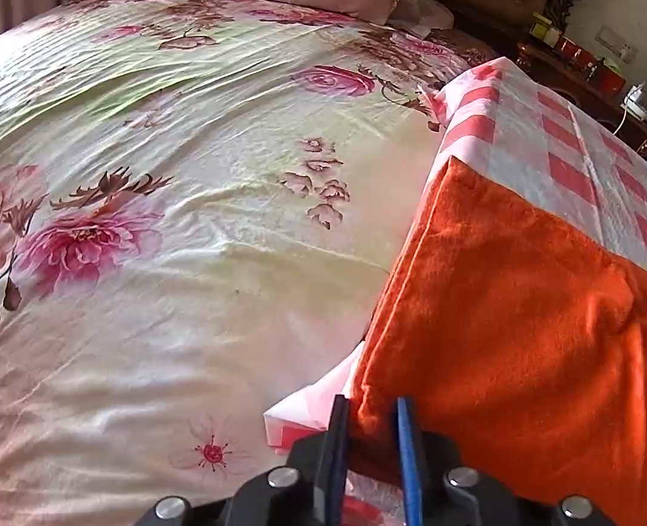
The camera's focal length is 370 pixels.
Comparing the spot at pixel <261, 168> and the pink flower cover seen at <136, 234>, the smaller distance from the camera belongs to the pink flower cover seen at <136, 234>.
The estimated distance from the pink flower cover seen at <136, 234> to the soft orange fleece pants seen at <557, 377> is 322 mm.
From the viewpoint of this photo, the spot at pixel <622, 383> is 135 mm away.
